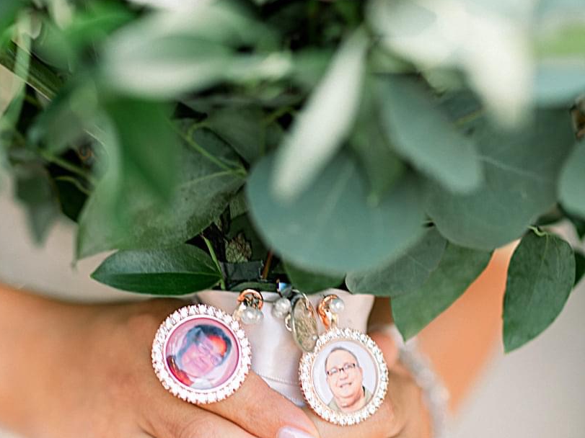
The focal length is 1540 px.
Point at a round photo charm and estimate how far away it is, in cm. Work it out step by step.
Location: (201, 354)
Opposite edges: (164, 322), (239, 387)
Size in pixels = sqrt((239 - 164)**2 + (387 - 322)**2) = 99 px
True size ~ 3.3 cm
Distance from the camera = focal length * true size / size in pixels = 1540 * 3.3 / 99 = 51.3 cm
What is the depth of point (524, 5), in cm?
37.4
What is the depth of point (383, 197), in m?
0.401
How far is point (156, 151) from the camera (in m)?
0.375
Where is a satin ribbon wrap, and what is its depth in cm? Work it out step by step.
Location: (280, 341)
Opposite edges: (249, 341), (366, 324)
Size in pixels = sqrt((366 - 249)**2 + (341 - 324)**2) = 118 px
True size ~ 4.0 cm
Distance from the camera = focal length * true size / size in pixels = 1540 * 4.0 / 118 = 52.2 cm
